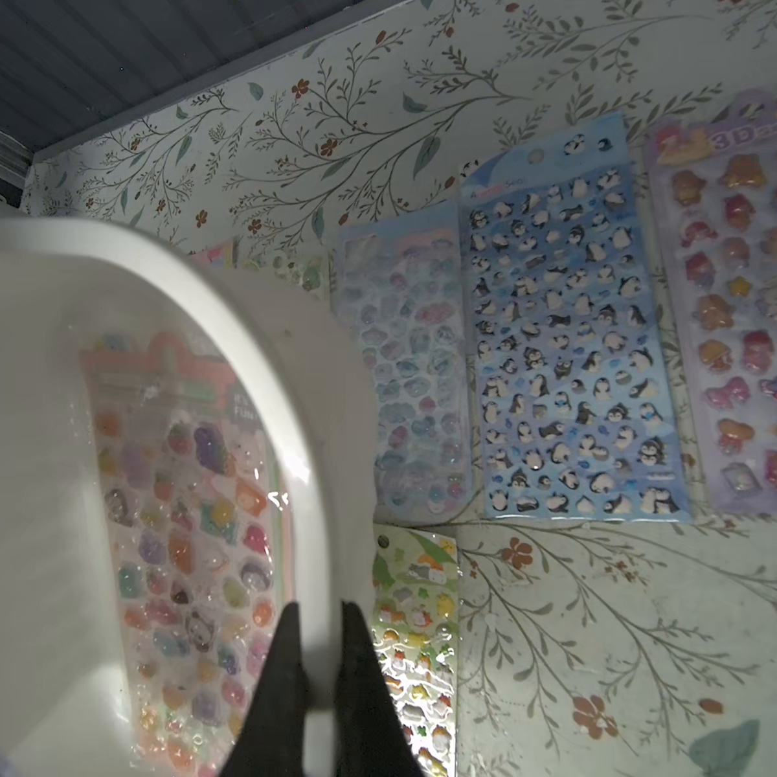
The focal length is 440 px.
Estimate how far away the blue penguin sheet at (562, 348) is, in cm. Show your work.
Actual span ≈ 21.7 cm
Endpoints: (531, 142), (589, 517)
Apparent span = sqrt((589 - 531)^2 + (517 - 142)^2) = 379 px
Distance = focal length * actual span / apparent span = 440 * 21.7 / 379 = 25.2 cm
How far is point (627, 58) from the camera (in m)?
0.265
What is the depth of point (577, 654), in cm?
22.5
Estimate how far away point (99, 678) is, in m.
0.185
